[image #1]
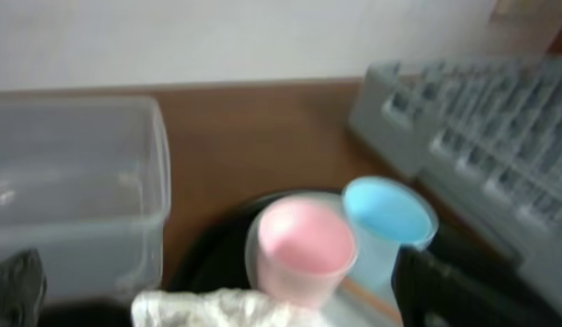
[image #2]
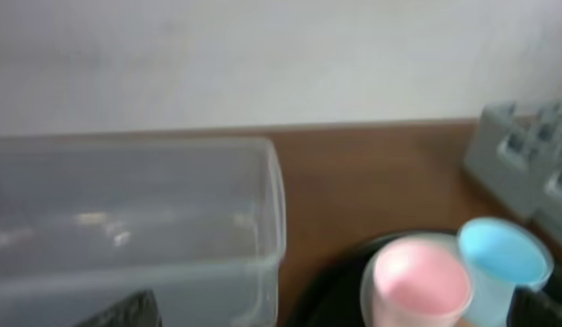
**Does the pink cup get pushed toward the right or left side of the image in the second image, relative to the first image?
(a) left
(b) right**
(b) right

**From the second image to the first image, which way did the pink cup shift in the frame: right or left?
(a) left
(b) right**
(a) left

